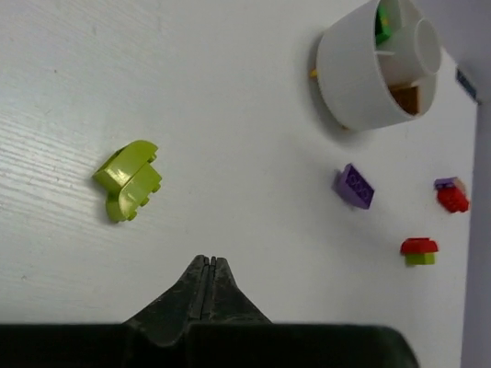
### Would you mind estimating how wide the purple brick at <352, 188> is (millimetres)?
40 mm.

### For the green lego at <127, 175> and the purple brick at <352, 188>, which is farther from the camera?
The purple brick.

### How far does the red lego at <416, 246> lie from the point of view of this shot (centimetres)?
56.2 cm.

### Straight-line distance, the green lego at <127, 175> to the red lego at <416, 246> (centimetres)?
47.4 cm.

